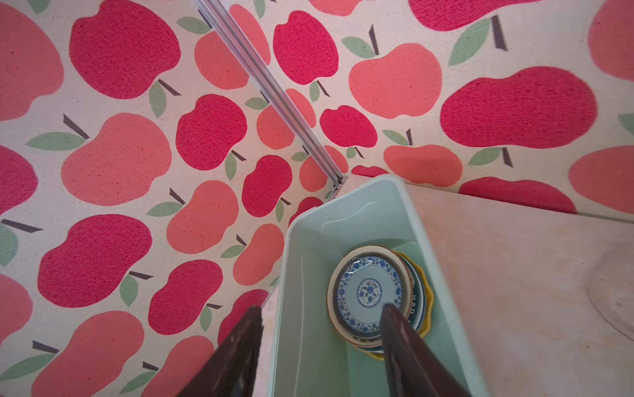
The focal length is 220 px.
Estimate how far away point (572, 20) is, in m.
0.24
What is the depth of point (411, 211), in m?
0.33
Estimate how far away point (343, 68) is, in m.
0.46
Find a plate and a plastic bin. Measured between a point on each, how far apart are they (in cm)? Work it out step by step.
Plate: pixel (370, 282), depth: about 45.9 cm
Plastic bin: pixel (318, 366), depth: about 38.2 cm
Difference across the image: about 15.2 cm
Depth difference = 45.9 - 38.2 = 7.7 cm
Straight-line distance = sqrt(difference across the image^2 + depth difference^2) = sqrt(15.2^2 + 7.7^2) = 17.0 cm
